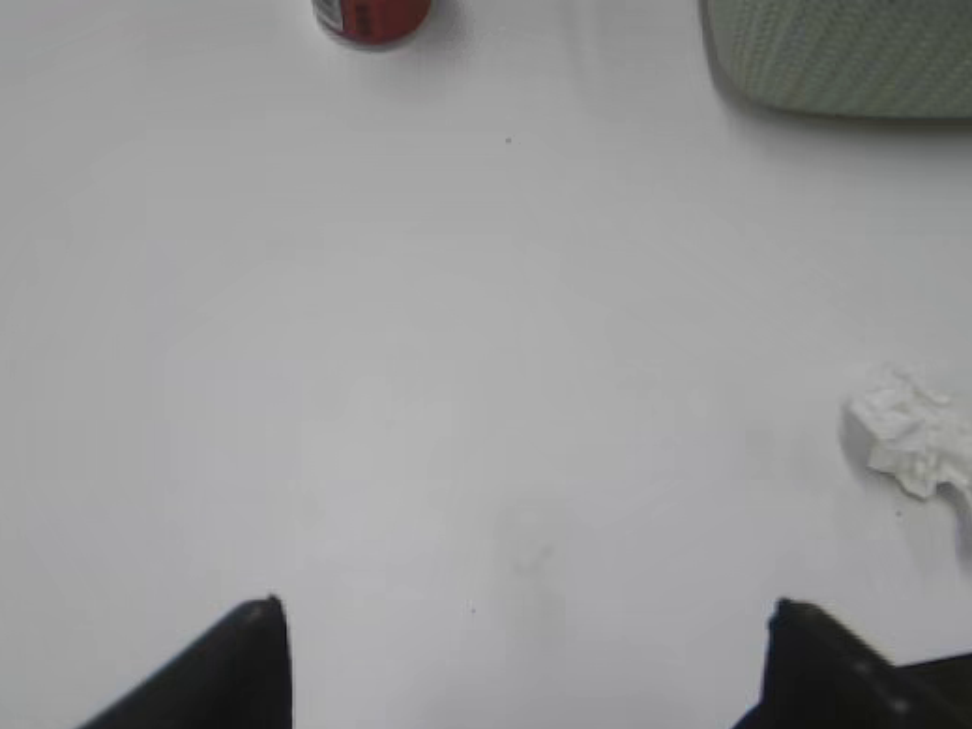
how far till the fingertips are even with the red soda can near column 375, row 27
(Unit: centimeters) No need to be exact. 35 cm
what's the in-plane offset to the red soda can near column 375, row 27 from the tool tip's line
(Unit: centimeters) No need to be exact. Left 7 cm / up 9 cm
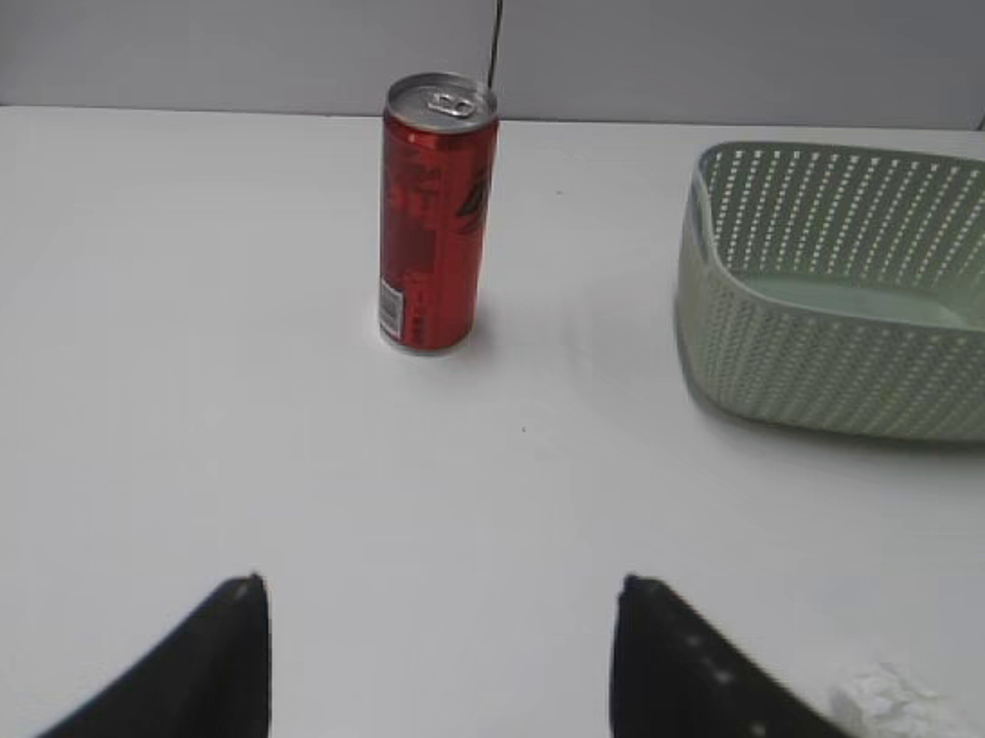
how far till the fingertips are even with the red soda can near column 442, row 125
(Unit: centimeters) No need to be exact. 33 cm
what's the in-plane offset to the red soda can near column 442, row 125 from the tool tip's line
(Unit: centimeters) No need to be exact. Right 0 cm / up 5 cm
